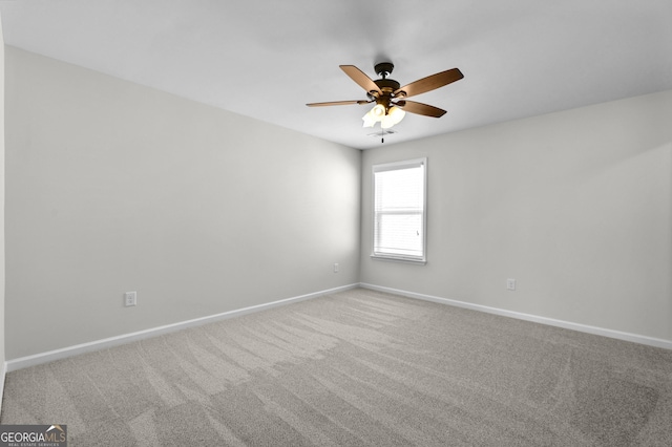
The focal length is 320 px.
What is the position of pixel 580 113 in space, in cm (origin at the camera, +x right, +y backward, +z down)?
(255, -329, -114)

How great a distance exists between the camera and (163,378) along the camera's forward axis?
2211 mm

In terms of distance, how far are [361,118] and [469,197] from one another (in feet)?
5.73

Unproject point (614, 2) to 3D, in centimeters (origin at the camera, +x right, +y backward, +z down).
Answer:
(153, -173, -121)

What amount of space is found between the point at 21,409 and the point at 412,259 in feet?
13.3

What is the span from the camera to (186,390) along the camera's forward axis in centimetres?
205

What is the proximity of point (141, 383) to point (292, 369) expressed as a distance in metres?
1.02

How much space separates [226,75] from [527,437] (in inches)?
126

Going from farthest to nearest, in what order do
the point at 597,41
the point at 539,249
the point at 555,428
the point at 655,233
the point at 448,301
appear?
1. the point at 448,301
2. the point at 539,249
3. the point at 655,233
4. the point at 597,41
5. the point at 555,428

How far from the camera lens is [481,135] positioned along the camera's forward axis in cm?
396

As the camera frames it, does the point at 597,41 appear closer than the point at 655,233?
Yes

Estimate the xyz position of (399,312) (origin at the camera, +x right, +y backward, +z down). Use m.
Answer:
(0.78, -3.88, 1.09)

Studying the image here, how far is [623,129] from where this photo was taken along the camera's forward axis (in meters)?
3.06

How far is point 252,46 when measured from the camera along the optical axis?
2.21 m

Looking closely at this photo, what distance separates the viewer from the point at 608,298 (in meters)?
3.14

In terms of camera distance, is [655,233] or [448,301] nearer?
[655,233]

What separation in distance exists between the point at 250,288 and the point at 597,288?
3.72 m

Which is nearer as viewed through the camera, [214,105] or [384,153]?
[214,105]

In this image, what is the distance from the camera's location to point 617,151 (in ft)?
10.1

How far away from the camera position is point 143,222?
2.89 m

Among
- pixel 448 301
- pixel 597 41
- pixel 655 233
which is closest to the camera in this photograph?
pixel 597 41

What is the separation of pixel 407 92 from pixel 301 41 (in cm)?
81

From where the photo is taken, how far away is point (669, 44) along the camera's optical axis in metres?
2.12
